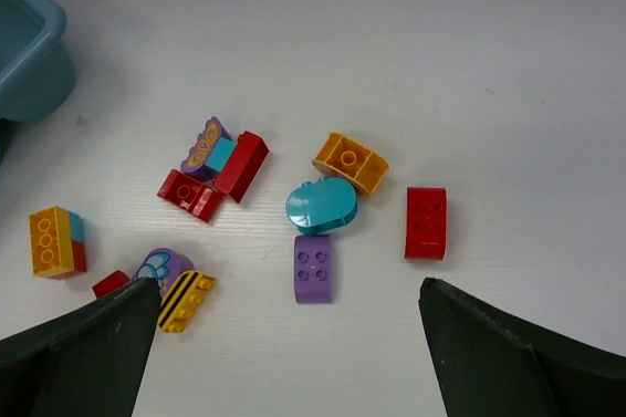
Only counting the approach direction, the purple brick at (311, 250) is forward of the fingertip plane by 15.5 centimeters.
In the left-right direction, the purple brick at (311, 250) is displaced from the claw by 2.0 centimeters to the right.
